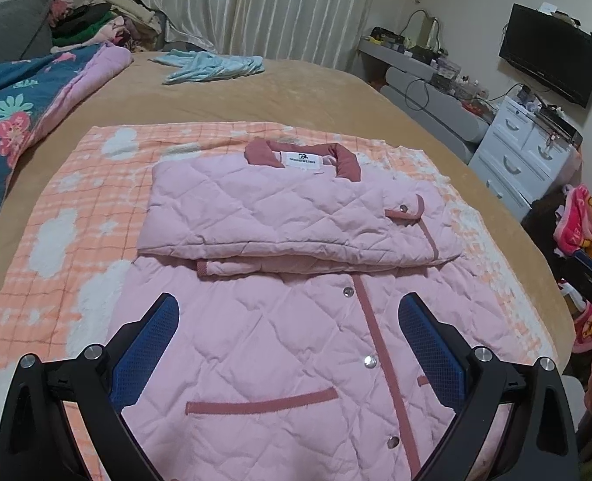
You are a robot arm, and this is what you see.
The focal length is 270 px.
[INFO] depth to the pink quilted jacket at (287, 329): 11.1 in.
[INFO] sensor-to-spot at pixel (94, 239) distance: 12.8 in.
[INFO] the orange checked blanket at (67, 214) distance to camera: 13.4 in.
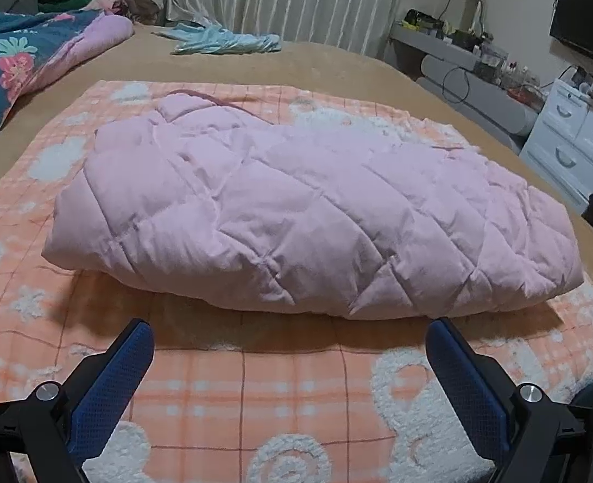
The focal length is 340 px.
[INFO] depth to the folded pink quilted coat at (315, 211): 9.9 in.
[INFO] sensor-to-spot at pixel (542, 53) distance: 57.7 in.
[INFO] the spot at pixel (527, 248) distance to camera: 12.7 in.
